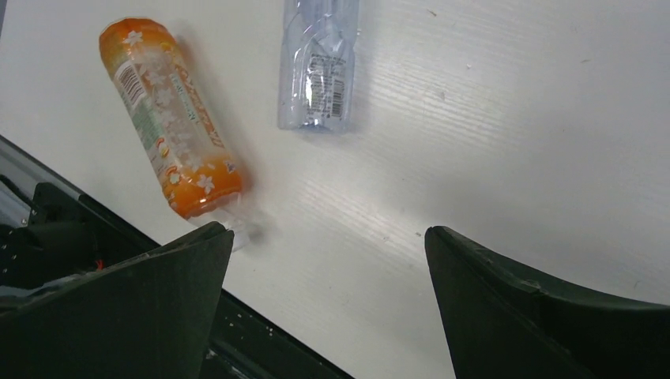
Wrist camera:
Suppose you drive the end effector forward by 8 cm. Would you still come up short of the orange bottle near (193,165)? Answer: yes
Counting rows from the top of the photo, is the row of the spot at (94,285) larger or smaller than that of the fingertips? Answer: The row number is larger for the spot at (94,285).
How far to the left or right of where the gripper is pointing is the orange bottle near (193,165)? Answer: Around 4.3 in to the left.
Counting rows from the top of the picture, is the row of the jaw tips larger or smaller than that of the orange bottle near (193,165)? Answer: The row number is larger for the jaw tips.
